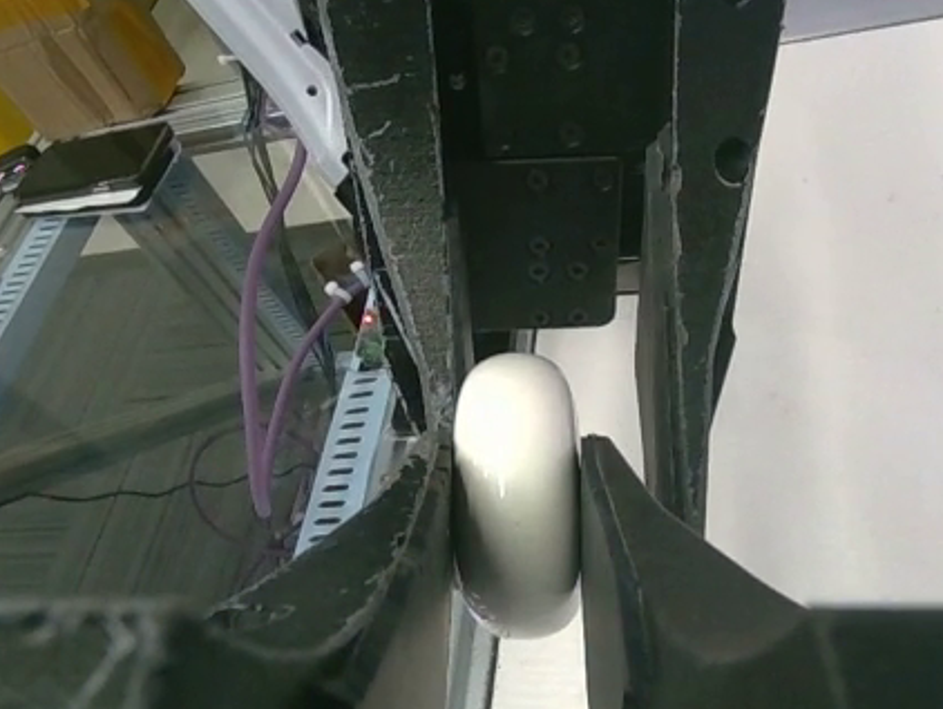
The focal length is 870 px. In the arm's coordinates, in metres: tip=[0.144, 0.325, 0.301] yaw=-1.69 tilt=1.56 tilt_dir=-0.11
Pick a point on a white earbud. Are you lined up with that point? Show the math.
White earbud: pixel (517, 443)
Where the gripper would land if lowered straight down: (520, 451)
Gap right in the image ≈ 0.004 m
Gap up in the image ≈ -0.008 m
Image right, in the arm's axes = (cos(yaw), sin(yaw)) = (cos(-1.69), sin(-1.69)) = (-0.119, -0.993)
Image up, in the arm's axes = (-sin(yaw), cos(yaw)) = (0.993, -0.119)
Move = gap right × image right + gap up × image up = 0.004 × (-0.119, -0.993) + (-0.008) × (0.993, -0.119) = (-0.008, -0.003) m
Target = tip + move = (0.144, 0.325) + (-0.008, -0.003) = (0.136, 0.322) m
Length of the move = √((-0.008)² + (-0.003)²) = 0.009 m
Lined up (within 0.02 m)? 0.009 < 0.02, so yes
